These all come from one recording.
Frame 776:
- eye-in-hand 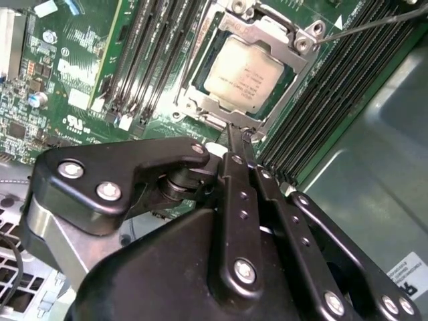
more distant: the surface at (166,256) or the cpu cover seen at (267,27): The cpu cover seen at (267,27)
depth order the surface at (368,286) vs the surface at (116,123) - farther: The surface at (116,123)
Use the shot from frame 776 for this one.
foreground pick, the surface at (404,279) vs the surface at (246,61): The surface at (404,279)
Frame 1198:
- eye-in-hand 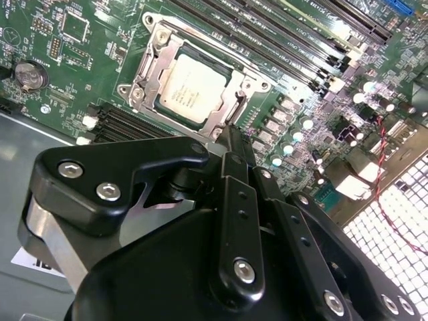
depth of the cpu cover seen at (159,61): 188 millimetres
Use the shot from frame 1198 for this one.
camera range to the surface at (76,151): 79 millimetres
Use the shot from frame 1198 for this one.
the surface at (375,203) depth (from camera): 206 millimetres
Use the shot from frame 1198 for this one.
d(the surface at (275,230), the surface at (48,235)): 69 millimetres
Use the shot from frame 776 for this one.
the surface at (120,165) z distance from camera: 81 millimetres
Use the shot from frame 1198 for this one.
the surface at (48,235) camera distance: 72 millimetres
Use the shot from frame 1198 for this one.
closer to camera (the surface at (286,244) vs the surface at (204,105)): The surface at (286,244)
